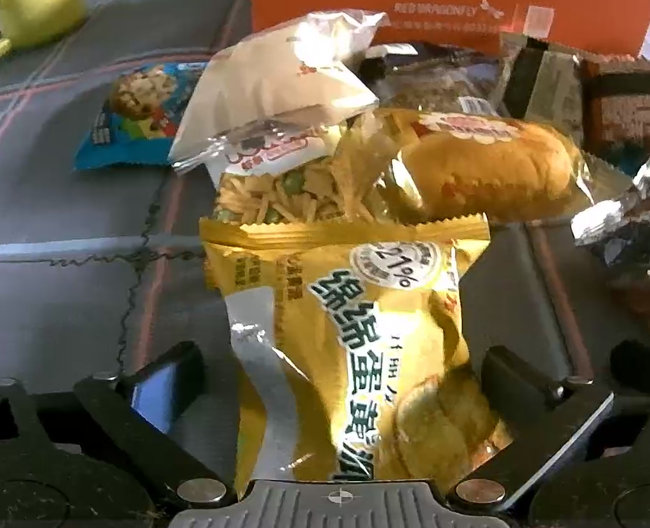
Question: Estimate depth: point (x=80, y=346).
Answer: 16.3 cm

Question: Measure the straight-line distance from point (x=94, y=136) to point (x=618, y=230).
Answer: 24.6 cm

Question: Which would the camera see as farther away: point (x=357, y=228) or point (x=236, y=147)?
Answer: point (x=236, y=147)

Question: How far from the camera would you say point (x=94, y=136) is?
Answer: 22.1 cm

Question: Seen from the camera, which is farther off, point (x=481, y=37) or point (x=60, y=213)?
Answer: point (x=481, y=37)

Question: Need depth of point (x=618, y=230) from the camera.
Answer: 15.3 cm

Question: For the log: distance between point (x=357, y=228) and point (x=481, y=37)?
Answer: 20.8 cm

